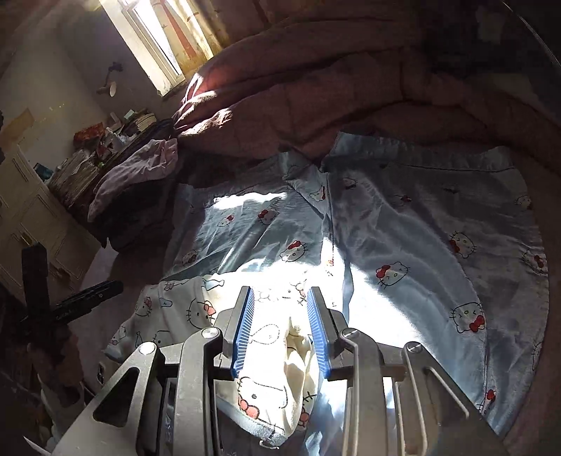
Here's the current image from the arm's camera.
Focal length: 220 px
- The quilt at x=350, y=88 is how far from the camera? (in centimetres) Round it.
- 28 centimetres
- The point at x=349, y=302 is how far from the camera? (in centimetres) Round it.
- 17 centimetres
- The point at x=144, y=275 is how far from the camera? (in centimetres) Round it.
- 35 centimetres
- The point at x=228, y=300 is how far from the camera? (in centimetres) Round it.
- 18 centimetres
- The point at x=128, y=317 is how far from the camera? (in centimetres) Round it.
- 29 centimetres
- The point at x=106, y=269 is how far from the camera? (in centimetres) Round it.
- 47 centimetres
